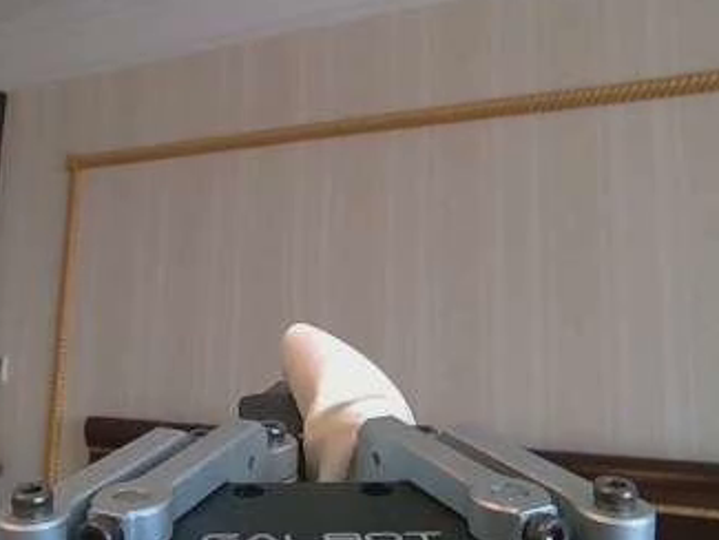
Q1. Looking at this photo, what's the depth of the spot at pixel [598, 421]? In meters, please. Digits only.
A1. 1.94

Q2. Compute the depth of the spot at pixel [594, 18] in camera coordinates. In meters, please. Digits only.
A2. 2.06

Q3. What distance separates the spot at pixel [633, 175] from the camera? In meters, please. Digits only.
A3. 1.97

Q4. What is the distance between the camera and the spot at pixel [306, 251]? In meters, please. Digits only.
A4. 2.31

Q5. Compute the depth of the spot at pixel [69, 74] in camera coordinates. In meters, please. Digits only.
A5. 2.80

